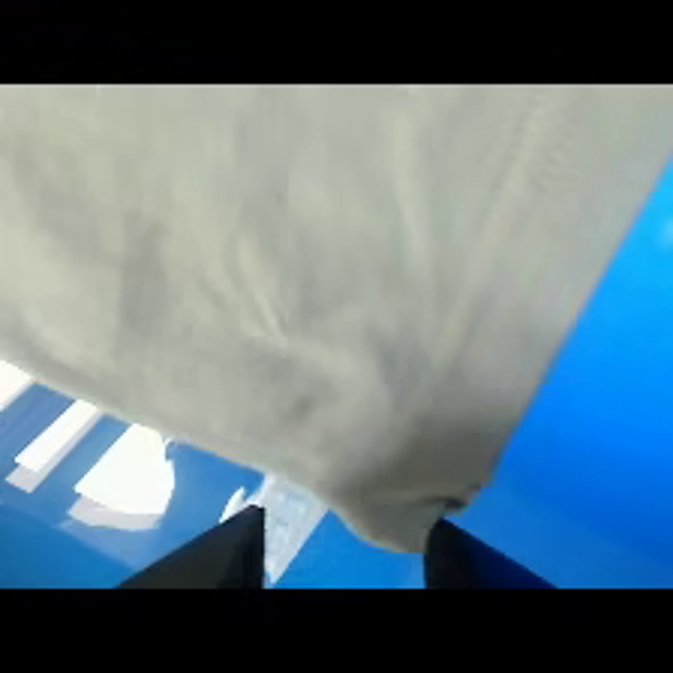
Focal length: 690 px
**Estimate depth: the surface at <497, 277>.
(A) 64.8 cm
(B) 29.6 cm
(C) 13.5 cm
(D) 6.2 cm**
C

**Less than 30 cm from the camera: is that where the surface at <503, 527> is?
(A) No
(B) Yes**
B

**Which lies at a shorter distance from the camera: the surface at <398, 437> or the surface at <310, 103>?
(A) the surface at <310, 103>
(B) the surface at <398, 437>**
A

